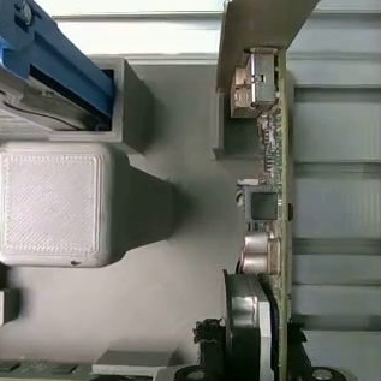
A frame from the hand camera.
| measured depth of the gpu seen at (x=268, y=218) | 13.8 cm |
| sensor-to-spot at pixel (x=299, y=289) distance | 24.5 cm |
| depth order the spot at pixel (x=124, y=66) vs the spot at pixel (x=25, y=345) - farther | The spot at pixel (x=25, y=345) |
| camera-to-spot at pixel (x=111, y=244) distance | 11.0 cm |
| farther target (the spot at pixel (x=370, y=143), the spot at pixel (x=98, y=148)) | The spot at pixel (x=370, y=143) |
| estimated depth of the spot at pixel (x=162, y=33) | 25.8 cm |
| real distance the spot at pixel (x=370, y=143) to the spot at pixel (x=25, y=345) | 21.1 cm |
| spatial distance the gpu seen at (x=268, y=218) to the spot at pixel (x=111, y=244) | 5.0 cm |
